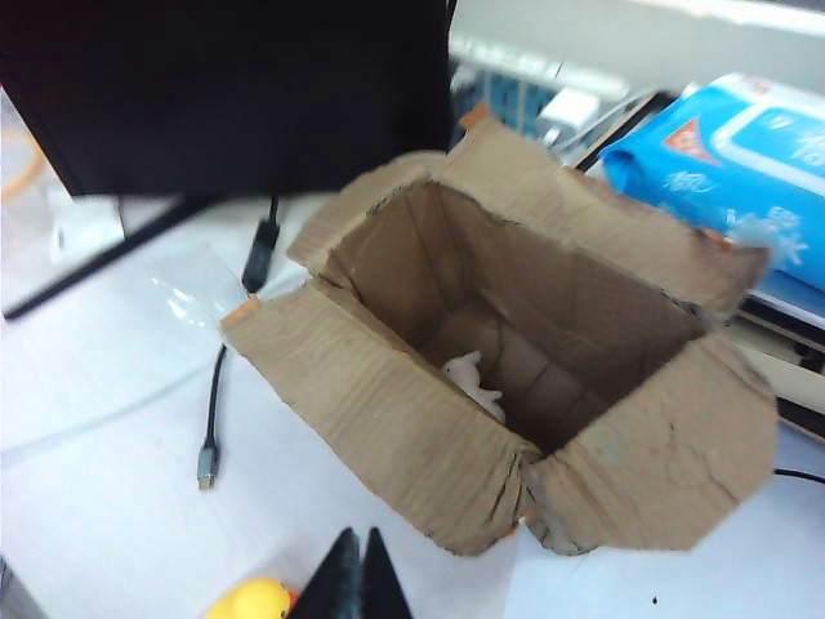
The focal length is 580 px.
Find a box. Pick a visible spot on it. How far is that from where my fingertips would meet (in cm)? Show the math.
Where the fingertips would meet: at (365, 535), depth ≈ 9.6 cm
Box: at (591, 299), depth ≈ 31.9 cm
Ahead = object depth - fingertip depth = 31.9 - 9.6 = 22.3 cm
Right of the fingertips ≈ 10.2 cm
Down from the fingertips ≈ -4.1 cm
Distance = sqrt(ahead^2 + right^2 + down^2) = sqrt(22.3^2 + 10.2^2 + (-4.1)^2) = 24.9 cm
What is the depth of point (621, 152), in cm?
37.4
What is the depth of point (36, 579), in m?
0.359
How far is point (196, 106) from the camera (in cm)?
47.6
